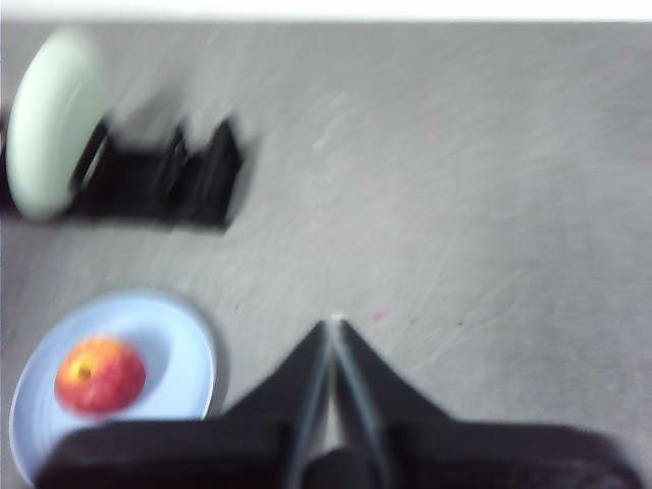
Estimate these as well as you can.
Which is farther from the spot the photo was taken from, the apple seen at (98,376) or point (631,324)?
Point (631,324)

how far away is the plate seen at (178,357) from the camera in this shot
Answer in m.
0.490 meters

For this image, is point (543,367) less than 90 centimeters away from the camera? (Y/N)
Y

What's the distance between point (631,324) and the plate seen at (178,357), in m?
0.482 meters

